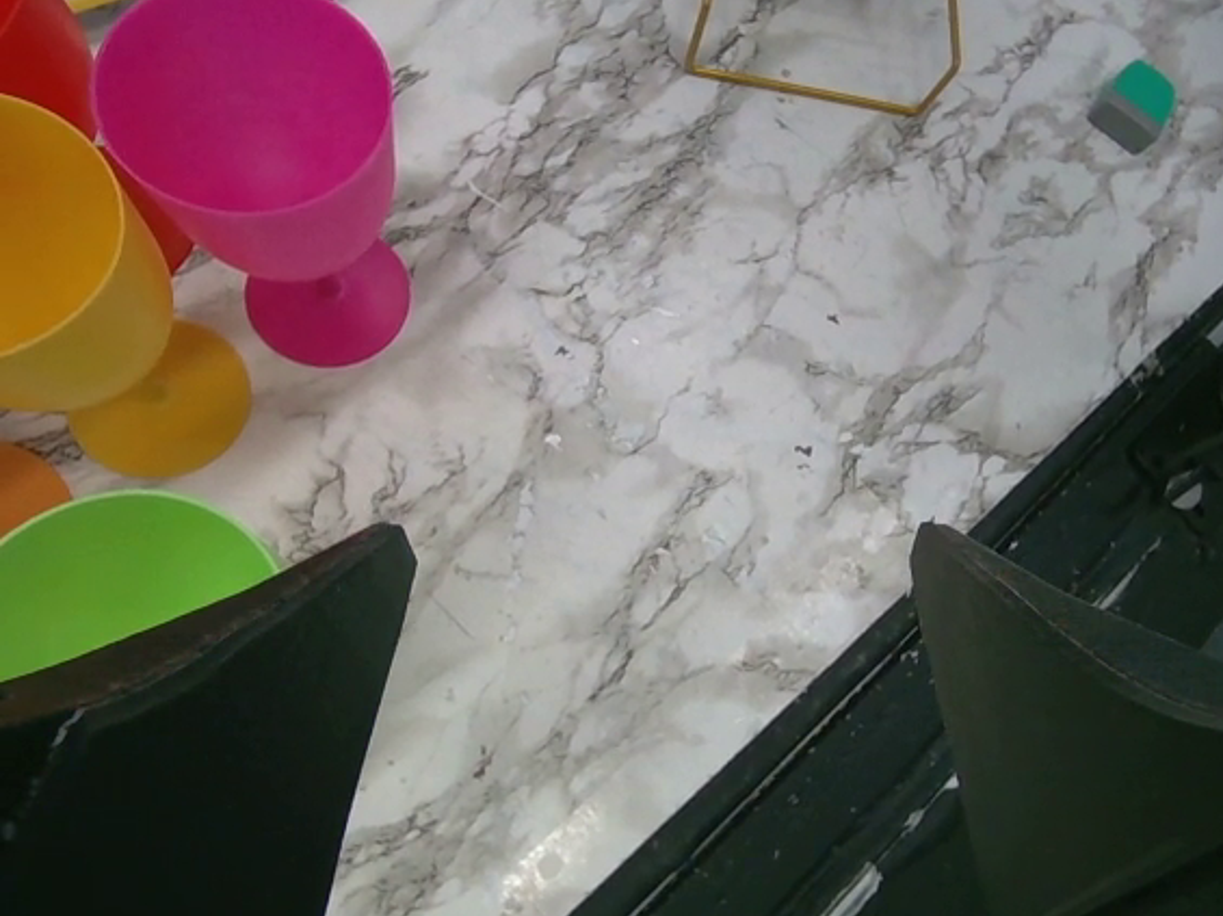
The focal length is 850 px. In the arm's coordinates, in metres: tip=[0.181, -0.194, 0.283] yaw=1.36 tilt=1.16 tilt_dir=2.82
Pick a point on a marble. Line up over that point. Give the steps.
Marble: at (732, 336)
Spot straight below the gripper: (543, 625)
Offset right in the image ≈ 0.094 m
Offset up in the image ≈ 0.154 m
Image right, in the arm's axes = (cos(yaw), sin(yaw)) = (cos(1.36), sin(1.36)) = (0.209, 0.978)
Image up, in the arm's axes = (-sin(yaw), cos(yaw)) = (-0.978, 0.209)
Move = offset right × image right + offset up × image up = 0.094 × (0.209, 0.978) + 0.154 × (-0.978, 0.209) = (-0.131, 0.124) m
New position = tip + move = (0.181, -0.194) + (-0.131, 0.124) = (0.050, -0.070) m
Length of the move = √((-0.131)² + 0.124²) = 0.180 m
Already lined up (within 0.02 m)? 0.180 ≥ 0.02, so no
